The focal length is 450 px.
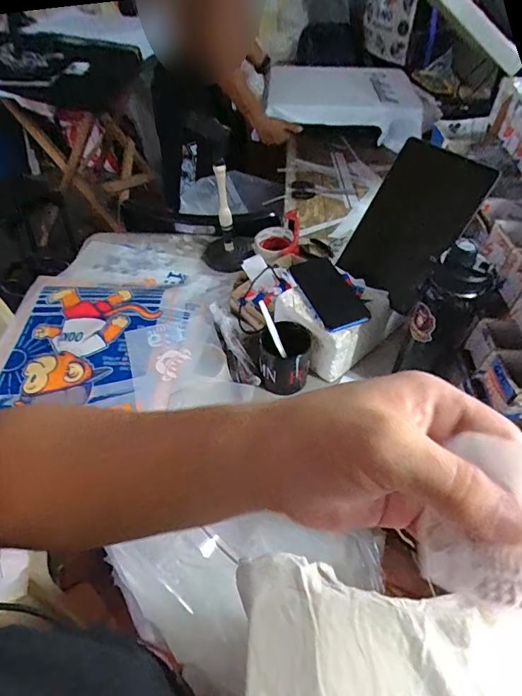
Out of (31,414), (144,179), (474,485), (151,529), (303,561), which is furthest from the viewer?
(144,179)

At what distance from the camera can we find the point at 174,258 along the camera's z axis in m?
1.022

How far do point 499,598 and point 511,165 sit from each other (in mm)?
818

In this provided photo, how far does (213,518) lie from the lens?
242mm

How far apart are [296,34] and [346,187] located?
1.150 m

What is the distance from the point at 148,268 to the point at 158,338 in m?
0.237

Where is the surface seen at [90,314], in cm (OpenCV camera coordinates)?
(-32.9, -6.5, 86.1)

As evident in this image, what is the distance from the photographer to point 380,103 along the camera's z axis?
1352 millimetres

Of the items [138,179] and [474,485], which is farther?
[138,179]

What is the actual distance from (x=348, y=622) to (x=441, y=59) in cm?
214.4

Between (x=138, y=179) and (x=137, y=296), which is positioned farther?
(x=138, y=179)

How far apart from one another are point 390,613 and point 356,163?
1277 millimetres

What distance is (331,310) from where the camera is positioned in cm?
75.3

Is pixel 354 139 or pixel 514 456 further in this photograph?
pixel 354 139

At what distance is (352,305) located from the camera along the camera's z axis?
72.7cm

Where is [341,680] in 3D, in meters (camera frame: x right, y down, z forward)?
(0.072, 0.296, 0.396)

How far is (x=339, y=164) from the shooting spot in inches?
52.71

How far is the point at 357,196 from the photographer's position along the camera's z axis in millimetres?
1254

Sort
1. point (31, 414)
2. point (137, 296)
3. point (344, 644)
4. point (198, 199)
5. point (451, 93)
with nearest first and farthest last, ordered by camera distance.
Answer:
1. point (31, 414)
2. point (344, 644)
3. point (137, 296)
4. point (198, 199)
5. point (451, 93)

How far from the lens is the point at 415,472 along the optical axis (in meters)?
0.158

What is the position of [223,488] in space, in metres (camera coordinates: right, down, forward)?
(-0.019, 0.070, 0.221)

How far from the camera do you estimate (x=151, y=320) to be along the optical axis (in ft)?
2.779
